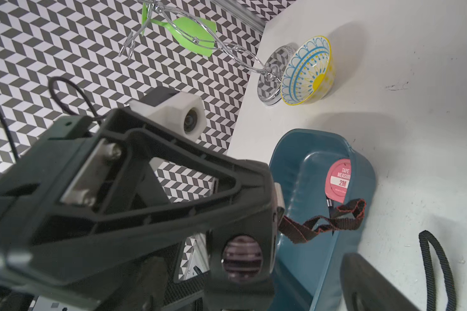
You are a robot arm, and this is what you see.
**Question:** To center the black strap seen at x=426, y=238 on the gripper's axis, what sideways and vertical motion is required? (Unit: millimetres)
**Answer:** 174 millimetres right / 77 millimetres down.

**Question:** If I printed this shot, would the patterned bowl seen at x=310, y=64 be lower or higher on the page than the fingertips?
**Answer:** Higher.

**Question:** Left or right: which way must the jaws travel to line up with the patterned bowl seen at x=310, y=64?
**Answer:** Right.

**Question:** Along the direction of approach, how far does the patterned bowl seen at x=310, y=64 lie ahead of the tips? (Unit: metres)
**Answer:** 0.347 metres.

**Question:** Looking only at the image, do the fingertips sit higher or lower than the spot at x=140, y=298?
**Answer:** Higher.

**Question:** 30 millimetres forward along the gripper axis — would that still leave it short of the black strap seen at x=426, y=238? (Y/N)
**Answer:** Y.

